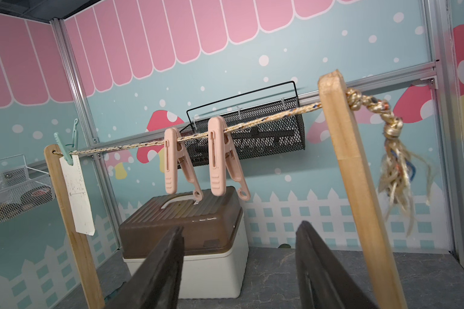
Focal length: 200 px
Relative to where the hand is now, is the teal clothespin @ (67, 156) left or right? Answer: left
Tell me the sideways offset of the beige clothespin @ (224, 158) relative to the end effector. Measure in cm. Answer: 1.1 to the left
How much distance separates the camera from the teal clothespin @ (67, 156) (cm)? Just the number. Answer: 36.2
